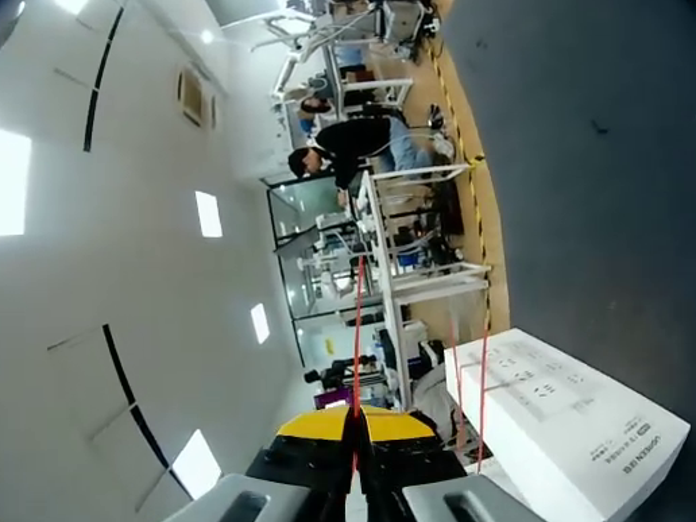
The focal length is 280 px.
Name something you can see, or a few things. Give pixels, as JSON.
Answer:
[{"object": "tape", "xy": [356, 345]}]

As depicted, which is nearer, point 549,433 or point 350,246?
point 549,433

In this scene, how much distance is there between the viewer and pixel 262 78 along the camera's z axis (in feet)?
13.290

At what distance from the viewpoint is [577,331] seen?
8.06 inches

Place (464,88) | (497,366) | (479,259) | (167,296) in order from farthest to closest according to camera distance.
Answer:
1. (167,296)
2. (479,259)
3. (464,88)
4. (497,366)

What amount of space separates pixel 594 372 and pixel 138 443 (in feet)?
7.732

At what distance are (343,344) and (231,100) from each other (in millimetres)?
5372

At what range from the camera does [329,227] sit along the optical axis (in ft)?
7.305

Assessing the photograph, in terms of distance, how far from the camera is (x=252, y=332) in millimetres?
4240

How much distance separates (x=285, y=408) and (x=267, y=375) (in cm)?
69.2

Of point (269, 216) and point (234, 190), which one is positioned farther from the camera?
point (269, 216)

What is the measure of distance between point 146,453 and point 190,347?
127.7 centimetres

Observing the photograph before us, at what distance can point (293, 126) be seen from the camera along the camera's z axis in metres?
4.232

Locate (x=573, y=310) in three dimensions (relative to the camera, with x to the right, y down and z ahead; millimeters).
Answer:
(222, 44, 212)

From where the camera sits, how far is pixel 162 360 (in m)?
1.955

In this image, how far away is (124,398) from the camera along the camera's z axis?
1343 millimetres

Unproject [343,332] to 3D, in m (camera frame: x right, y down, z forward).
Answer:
(-0.106, 1.531, 5.980)

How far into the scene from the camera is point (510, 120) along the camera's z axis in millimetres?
256
